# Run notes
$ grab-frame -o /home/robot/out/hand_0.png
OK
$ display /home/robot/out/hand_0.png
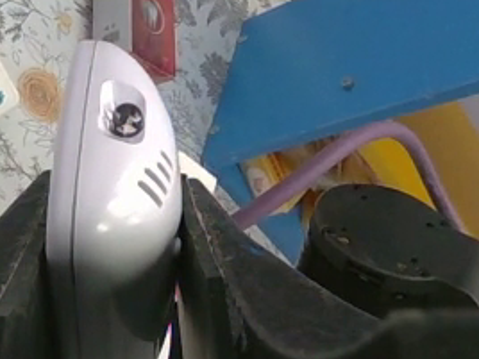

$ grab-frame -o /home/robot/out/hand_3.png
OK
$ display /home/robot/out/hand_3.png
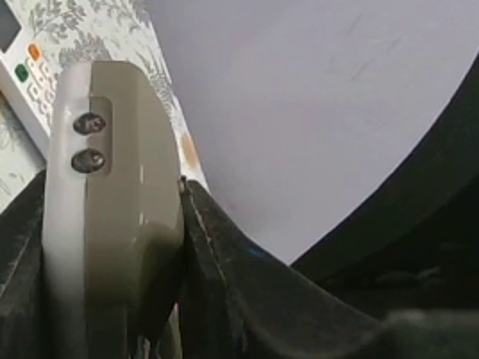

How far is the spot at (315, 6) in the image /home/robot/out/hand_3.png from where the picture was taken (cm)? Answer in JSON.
{"answer_cm": 75.2}

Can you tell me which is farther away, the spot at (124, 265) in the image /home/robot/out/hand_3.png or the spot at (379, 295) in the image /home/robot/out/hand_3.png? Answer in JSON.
{"answer": "spot at (379, 295) in the image /home/robot/out/hand_3.png"}

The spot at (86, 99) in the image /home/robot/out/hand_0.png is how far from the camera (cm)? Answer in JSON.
{"answer_cm": 10.5}

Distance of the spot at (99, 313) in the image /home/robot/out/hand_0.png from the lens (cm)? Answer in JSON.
{"answer_cm": 10.8}

